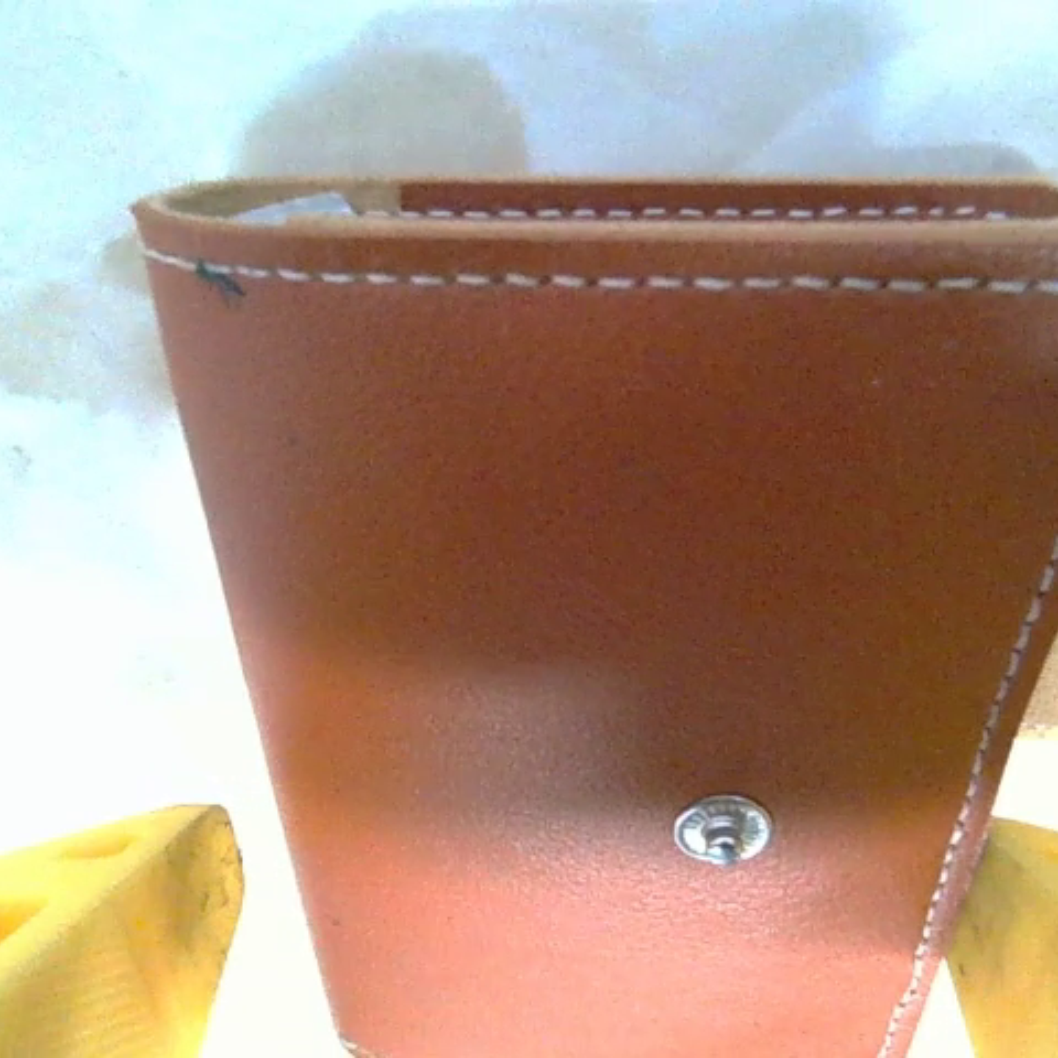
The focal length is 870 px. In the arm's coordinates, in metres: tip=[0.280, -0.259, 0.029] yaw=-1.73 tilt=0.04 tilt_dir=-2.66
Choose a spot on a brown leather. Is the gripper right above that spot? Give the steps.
Brown leather: at (635, 512)
Going straight down, the gripper lands at: (588, 852)
Offset right in the picture ~ 0.003 m
Offset up in the picture ~ 0.047 m
Picture right, in the arm's axes = (cos(yaw), sin(yaw)) = (cos(-1.73), sin(-1.73)) = (-0.159, -0.987)
Picture up, in the arm's axes = (-sin(yaw), cos(yaw)) = (0.987, -0.159)
Move = offset right * picture right + offset up * picture up = 0.003 * (-0.159, -0.987) + 0.047 * (0.987, -0.159) = (0.046, -0.010) m
Target = tip + move = (0.280, -0.259) + (0.046, -0.010) = (0.326, -0.269) m
Distance to move = sqrt(0.046**2 + (-0.010)**2) = 0.047 m
Lined up (within 0.02 m)? 0.047 >= 0.02, so no
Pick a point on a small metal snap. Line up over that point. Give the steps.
Small metal snap: at (724, 827)
Going straight down, the gripper lands at: (588, 852)
Offset right in the picture ~ 0.012 m
Offset up in the picture ~ 0.015 m
Picture right, in the arm's axes = (cos(yaw), sin(yaw)) = (cos(-1.73), sin(-1.73)) = (-0.159, -0.987)
Picture up, in the arm's axes = (-sin(yaw), cos(yaw)) = (0.987, -0.159)
Move = offset right * picture right + offset up * picture up = 0.012 * (-0.159, -0.987) + 0.015 * (0.987, -0.159) = (0.013, -0.014) m
Target = tip + move = (0.280, -0.259) + (0.013, -0.014) = (0.293, -0.273) m
Distance to move = sqrt(0.013**2 + (-0.014)**2) = 0.019 m
Lined up to begin with (within 0.02 m)? 0.019 < 0.02, so yes
